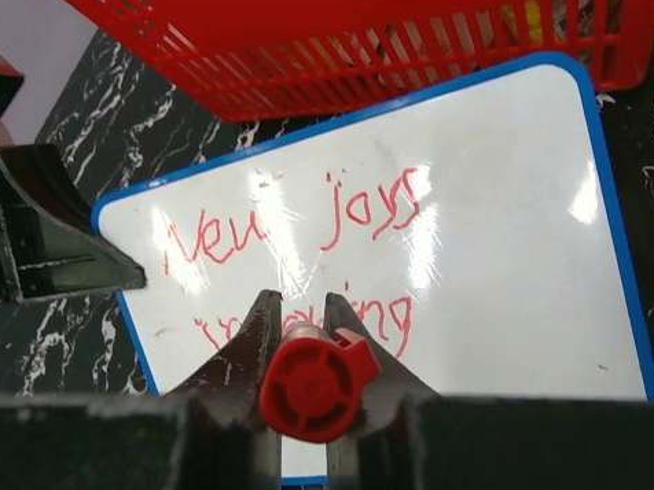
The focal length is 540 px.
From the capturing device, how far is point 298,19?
37.5 cm

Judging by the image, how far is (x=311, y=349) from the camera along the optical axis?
81 mm

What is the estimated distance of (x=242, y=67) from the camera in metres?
0.45

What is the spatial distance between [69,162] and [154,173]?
17.3cm

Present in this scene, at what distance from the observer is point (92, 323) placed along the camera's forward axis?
0.53 m

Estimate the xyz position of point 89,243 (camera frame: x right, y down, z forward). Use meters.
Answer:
(-0.155, -0.001, 0.346)

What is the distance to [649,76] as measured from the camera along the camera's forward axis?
0.38 m

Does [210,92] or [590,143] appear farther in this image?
[210,92]

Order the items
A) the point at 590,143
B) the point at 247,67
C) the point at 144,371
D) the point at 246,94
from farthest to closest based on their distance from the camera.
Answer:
1. the point at 246,94
2. the point at 247,67
3. the point at 144,371
4. the point at 590,143

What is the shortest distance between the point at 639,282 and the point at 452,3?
0.20 metres

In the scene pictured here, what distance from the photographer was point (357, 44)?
0.39 metres

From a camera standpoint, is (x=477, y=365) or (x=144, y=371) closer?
(x=477, y=365)

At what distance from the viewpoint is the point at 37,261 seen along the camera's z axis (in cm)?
35.1

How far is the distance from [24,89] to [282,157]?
2.106 ft

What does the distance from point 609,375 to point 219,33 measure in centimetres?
34.8

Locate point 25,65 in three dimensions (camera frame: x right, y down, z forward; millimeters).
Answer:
(-436, -260, 757)

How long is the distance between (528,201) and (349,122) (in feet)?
0.32

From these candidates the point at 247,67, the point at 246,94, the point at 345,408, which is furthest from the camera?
the point at 246,94

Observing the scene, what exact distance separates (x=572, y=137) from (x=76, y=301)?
49.7 centimetres

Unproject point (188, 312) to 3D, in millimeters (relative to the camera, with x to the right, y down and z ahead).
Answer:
(-89, 43, 345)

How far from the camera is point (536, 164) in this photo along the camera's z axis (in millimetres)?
254

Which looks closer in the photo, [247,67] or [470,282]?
[470,282]

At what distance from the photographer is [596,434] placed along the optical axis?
0.03 metres
